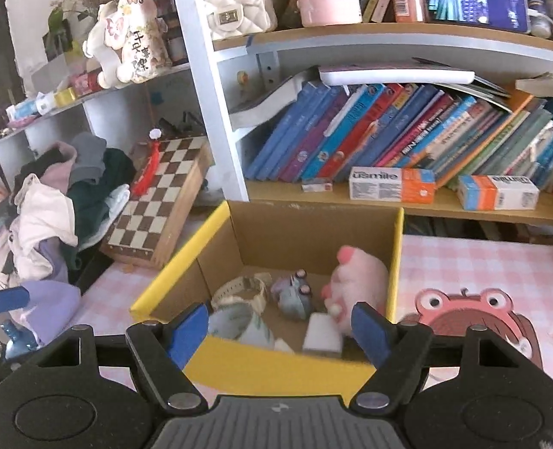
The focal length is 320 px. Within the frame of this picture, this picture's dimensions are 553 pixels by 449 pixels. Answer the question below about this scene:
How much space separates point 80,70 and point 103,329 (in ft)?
2.06

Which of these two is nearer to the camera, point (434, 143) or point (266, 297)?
point (266, 297)

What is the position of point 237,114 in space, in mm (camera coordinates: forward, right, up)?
(528, -67, 191)

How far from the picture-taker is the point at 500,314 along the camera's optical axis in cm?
32.4

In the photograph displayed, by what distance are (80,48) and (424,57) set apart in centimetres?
103.5

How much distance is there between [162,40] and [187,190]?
29.7cm

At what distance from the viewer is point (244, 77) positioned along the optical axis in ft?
2.01

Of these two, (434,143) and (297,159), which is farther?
(297,159)

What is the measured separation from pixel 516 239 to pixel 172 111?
93.1 cm

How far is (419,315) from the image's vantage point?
35.9cm

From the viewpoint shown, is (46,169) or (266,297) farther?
(46,169)

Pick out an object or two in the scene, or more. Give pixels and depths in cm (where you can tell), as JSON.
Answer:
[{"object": "frog-print mat", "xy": [482, 319]}, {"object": "tape roll", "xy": [233, 326], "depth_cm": 36.4}, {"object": "small grey-purple toy", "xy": [295, 294], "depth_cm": 37.3}, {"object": "pink plush pig", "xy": [357, 285], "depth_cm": 32.3}, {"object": "beige watch", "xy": [246, 289]}, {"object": "white block", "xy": [323, 334], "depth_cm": 33.4}]

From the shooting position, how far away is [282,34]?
405 mm

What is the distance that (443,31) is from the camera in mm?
332

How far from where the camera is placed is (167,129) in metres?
0.74

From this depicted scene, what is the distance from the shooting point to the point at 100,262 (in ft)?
1.77

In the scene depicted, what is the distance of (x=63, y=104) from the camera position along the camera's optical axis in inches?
27.21

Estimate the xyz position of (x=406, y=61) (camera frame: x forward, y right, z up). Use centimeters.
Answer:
(55.3, 26.4, 33.5)
